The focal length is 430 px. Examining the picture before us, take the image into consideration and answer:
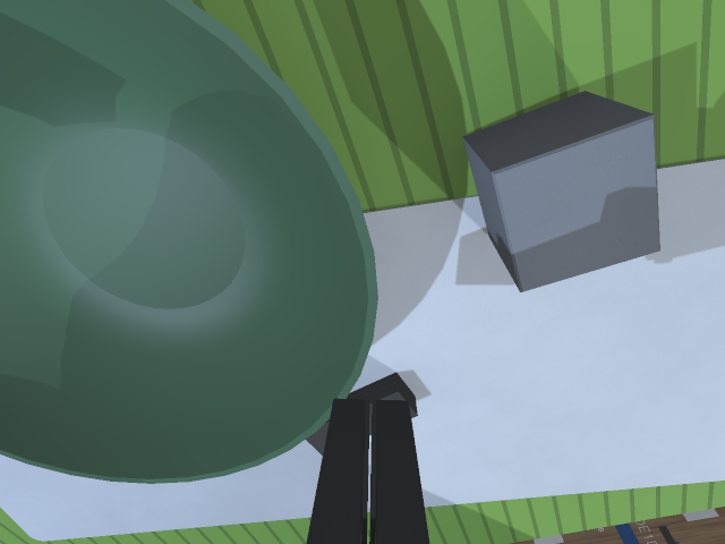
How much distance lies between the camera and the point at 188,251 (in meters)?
0.179

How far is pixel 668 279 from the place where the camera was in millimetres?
189

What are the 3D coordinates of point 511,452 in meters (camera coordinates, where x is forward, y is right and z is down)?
(0.248, 0.085, 0.104)

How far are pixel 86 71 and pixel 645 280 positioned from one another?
22.7cm

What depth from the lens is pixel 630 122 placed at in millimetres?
115

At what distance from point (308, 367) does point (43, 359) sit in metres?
0.115

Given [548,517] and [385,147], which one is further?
[548,517]

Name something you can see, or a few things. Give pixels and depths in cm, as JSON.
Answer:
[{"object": "bowl", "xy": [167, 247], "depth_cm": 17.8}, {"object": "block", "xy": [568, 187], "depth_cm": 12.3}]

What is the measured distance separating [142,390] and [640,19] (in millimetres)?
237

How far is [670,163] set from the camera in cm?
16.4

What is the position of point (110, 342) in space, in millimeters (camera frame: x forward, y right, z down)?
(193, -112, 32)

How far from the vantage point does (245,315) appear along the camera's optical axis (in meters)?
0.190

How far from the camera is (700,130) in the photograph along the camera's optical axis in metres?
0.158

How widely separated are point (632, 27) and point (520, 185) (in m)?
0.073

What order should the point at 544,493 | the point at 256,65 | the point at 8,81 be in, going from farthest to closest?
1. the point at 544,493
2. the point at 8,81
3. the point at 256,65

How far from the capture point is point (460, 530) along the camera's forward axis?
0.955 feet

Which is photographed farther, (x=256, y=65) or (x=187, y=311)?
(x=187, y=311)

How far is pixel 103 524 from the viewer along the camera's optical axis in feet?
0.944
